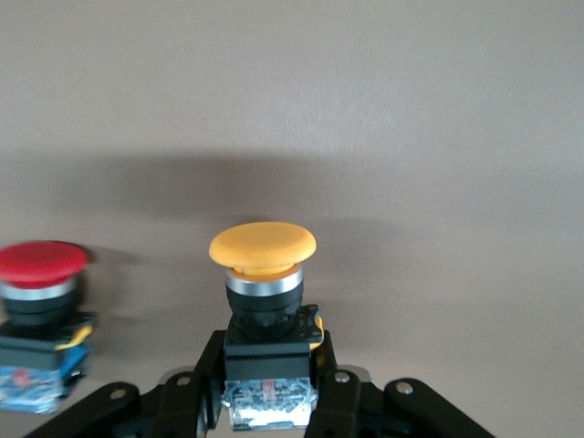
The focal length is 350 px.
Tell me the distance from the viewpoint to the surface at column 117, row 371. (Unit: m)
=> ~0.197 meters
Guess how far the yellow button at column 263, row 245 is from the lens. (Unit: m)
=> ~0.130 meters
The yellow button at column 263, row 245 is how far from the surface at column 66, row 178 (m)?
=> ~0.116 meters
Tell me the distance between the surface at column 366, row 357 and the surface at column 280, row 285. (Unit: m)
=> ~0.103 meters
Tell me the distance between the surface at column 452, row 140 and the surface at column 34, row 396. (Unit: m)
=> ~0.243 meters
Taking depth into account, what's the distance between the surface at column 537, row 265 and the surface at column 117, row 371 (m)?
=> ~0.242 meters
